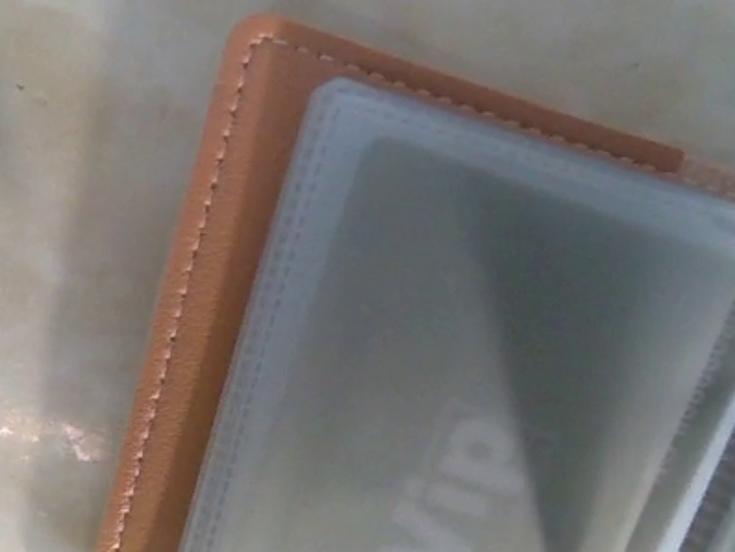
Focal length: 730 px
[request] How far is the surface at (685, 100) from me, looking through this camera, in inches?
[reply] 3.7 in.
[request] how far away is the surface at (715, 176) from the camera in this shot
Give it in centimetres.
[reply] 9.6 cm.
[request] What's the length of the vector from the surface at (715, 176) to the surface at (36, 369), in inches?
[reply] 3.8 in.
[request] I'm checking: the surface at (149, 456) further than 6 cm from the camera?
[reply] Yep.
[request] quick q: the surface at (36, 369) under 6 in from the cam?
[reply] Yep.
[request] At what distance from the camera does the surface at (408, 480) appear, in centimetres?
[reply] 9.4 cm.
